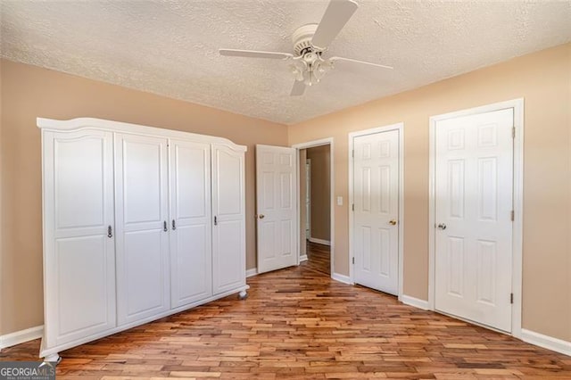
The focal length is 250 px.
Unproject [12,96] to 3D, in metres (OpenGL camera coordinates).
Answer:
(-2.38, 0.81, -2.21)

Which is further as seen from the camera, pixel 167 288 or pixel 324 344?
pixel 167 288

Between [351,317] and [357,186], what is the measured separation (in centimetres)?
162

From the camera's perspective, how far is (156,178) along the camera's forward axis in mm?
2494

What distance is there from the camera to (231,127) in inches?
148

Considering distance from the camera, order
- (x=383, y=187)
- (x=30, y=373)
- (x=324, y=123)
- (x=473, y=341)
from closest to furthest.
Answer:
(x=30, y=373) → (x=473, y=341) → (x=383, y=187) → (x=324, y=123)

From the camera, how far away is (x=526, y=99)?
2174mm

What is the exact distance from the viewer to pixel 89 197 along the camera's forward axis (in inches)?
83.8

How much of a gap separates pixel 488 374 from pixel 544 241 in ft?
3.80

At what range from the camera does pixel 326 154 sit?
6184mm

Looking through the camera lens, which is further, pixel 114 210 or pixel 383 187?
pixel 383 187

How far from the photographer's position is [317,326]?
2.45 meters

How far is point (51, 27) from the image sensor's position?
5.83 feet

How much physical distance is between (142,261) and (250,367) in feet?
4.50

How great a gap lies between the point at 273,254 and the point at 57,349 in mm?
2680

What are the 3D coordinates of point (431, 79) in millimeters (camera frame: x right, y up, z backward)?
(1515, 1145, -2646)

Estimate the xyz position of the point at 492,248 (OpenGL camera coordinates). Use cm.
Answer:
(192, -54, -236)

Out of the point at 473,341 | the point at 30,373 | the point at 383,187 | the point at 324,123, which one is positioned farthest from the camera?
the point at 324,123

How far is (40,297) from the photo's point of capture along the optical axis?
91.2 inches

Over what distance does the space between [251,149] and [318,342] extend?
2774mm

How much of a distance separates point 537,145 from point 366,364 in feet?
7.41

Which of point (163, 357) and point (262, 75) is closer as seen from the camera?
point (163, 357)

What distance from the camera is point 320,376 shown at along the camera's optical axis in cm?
179
